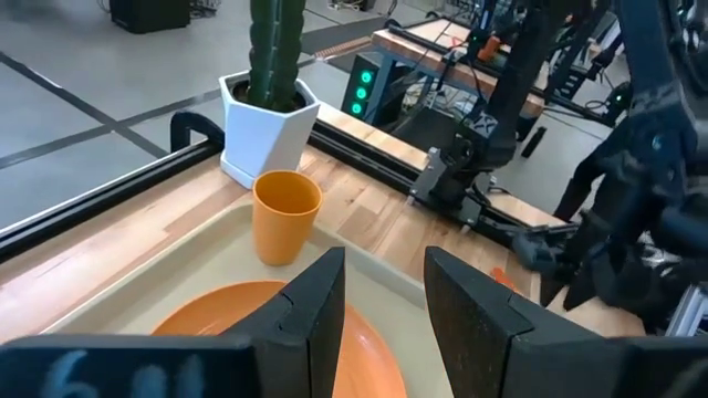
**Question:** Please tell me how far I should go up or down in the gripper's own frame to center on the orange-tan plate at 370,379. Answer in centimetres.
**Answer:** Down by 24 cm.

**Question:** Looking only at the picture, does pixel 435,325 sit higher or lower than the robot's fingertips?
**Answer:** Lower.

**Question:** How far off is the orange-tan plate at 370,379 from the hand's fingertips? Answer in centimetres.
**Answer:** approx 30 cm

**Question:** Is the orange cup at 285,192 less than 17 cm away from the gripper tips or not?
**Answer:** No.

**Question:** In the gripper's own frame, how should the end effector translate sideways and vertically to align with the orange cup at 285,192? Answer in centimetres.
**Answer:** Left by 10 cm and down by 8 cm.

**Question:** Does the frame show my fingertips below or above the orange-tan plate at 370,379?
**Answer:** Above.

